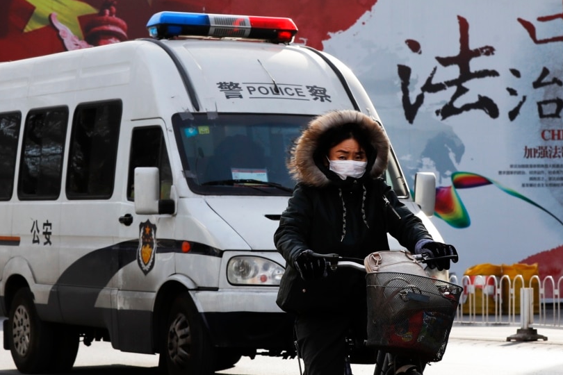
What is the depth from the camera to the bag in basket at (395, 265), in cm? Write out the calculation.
Edge pixels: (363, 262), (422, 265)
Real size parallel to the image plane: about 23.3 cm
Size in pixels = sqrt((422 - 363)^2 + (265 - 262)^2) = 59 px
Focal length: about 2510 px
Depth = focal length * real size / size in pixels = 2510 * 23.3 / 59 = 991.2 cm
